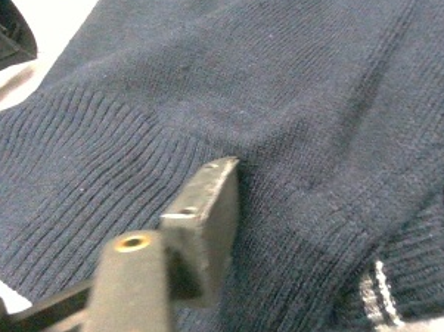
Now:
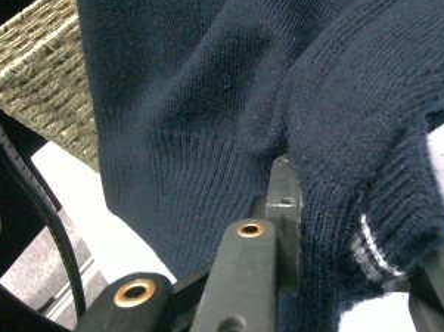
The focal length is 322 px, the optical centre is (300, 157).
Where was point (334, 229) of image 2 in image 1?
moved
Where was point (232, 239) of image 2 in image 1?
on the gripper
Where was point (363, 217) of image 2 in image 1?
moved
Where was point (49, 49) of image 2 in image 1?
out of view
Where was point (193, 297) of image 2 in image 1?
on the gripper
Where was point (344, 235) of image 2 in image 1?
moved
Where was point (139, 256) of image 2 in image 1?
out of view
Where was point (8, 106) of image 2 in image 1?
out of view
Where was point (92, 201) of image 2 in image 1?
out of view
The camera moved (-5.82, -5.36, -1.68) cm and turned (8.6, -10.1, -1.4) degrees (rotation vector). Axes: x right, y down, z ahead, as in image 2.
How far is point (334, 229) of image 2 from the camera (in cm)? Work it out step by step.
Same point in image 1: it moved, so can't triangulate
Depth ~ 7.8 cm
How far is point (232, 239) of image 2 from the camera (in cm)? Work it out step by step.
Same point in image 1: it moves with the camera, so can't triangulate
Depth ~ 7.1 cm
